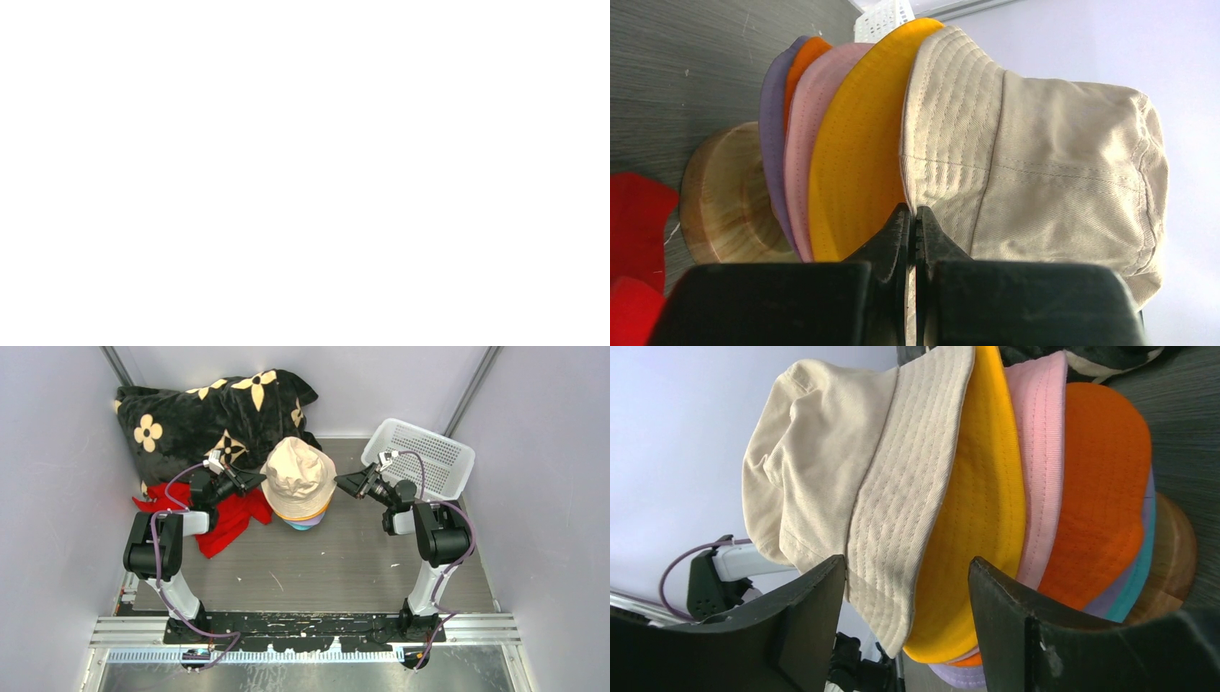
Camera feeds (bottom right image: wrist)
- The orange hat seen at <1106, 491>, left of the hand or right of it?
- right
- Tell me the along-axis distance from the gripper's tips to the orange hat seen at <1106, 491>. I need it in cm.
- 3.9 cm
